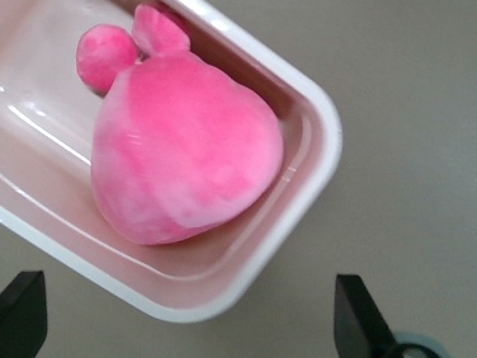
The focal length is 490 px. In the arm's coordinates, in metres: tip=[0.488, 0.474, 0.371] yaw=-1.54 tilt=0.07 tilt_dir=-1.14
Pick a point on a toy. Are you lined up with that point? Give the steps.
Toy: at (156, 163)
Going straight down, the gripper lands at: (195, 131)
Gap right in the image ≈ -0.029 m
Gap up in the image ≈ 0.000 m
Image right, in the arm's axes = (cos(yaw), sin(yaw)) = (cos(-1.54), sin(-1.54)) = (0.031, -1.000)
Image up, in the arm's axes = (-sin(yaw), cos(yaw)) = (1.000, 0.031)
Move = gap right × image right + gap up × image up = -0.029 × (0.031, -1.000) + 0.000 × (1.000, 0.031) = (-0.001, 0.029) m
Goal = tip + move = (0.488, 0.474) + (-0.001, 0.029) = (0.487, 0.503) m
Length of the move = √((-0.001)² + 0.029²) = 0.029 m
Lined up (within 0.02 m)? 0.029 ≥ 0.02, so no
